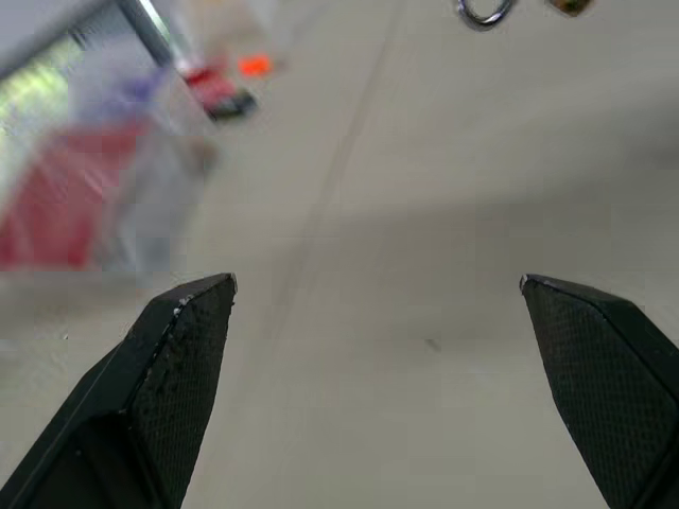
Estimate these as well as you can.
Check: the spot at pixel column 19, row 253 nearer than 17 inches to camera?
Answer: yes
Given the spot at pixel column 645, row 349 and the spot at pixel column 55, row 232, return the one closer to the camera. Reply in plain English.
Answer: Comparing how far the spot at pixel column 645, row 349 and the spot at pixel column 55, row 232 are from the camera, the nearer is the spot at pixel column 645, row 349.
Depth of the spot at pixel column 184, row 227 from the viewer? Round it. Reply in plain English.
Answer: From where the picture was taken, the spot at pixel column 184, row 227 is about 12 inches away.
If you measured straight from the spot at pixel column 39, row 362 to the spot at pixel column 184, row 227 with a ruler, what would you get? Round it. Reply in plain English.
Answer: Measured point to point, the spot at pixel column 39, row 362 and the spot at pixel column 184, row 227 are 5 inches apart.
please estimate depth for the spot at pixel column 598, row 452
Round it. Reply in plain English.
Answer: The spot at pixel column 598, row 452 is at a depth of 3 inches.
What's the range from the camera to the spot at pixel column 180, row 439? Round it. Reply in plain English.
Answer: Relative to the camera, the spot at pixel column 180, row 439 sits at a depth of 3 inches.
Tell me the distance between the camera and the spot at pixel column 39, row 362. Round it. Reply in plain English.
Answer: From where the picture was taken, the spot at pixel column 39, row 362 is about 11 inches away.
